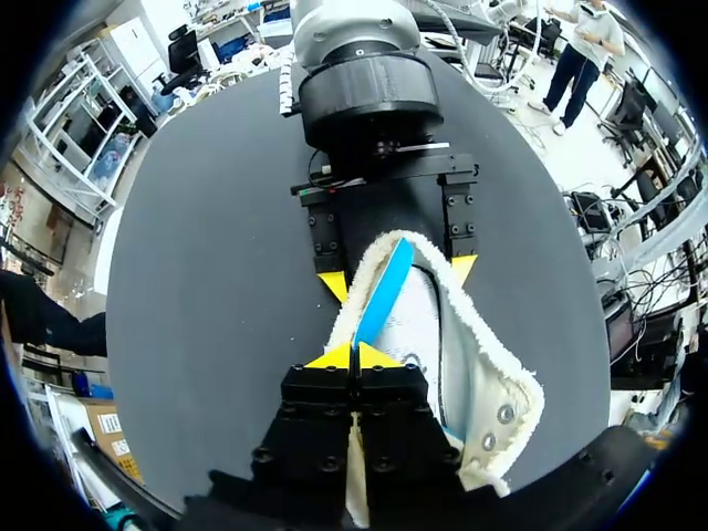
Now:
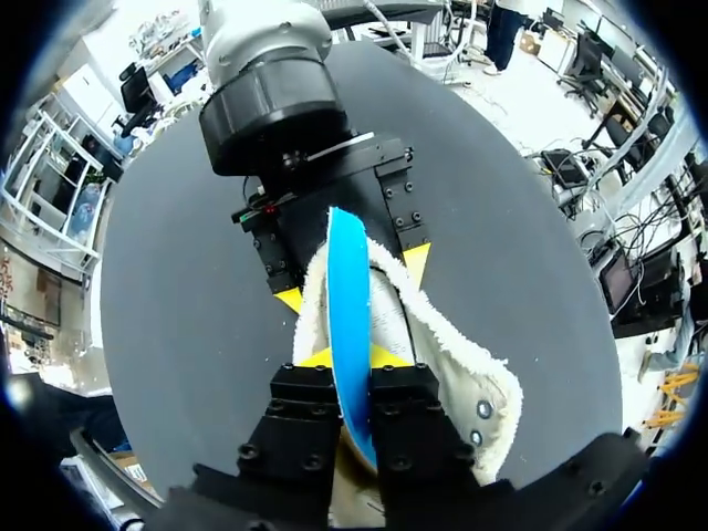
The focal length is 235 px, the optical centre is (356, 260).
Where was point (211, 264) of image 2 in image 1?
[251, 233]
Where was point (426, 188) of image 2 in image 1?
[477, 203]
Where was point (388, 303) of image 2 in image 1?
[427, 304]
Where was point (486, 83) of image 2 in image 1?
[529, 113]
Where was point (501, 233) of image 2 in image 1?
[536, 260]
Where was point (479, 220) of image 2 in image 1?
[519, 243]
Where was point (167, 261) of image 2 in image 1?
[200, 221]
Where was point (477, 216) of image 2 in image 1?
[518, 239]
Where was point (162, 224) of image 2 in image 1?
[200, 182]
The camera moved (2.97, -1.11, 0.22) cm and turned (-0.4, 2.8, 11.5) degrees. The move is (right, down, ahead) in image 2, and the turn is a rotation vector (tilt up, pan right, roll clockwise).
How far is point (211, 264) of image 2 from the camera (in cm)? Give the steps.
Same point in image 1: (251, 233)
Lens distortion: too large to triangulate
Depth by eye: about 20.8 cm
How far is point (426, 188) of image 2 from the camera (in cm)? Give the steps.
Same point in image 1: (477, 203)
Lens distortion: too large to triangulate
Depth by eye: about 20.5 cm
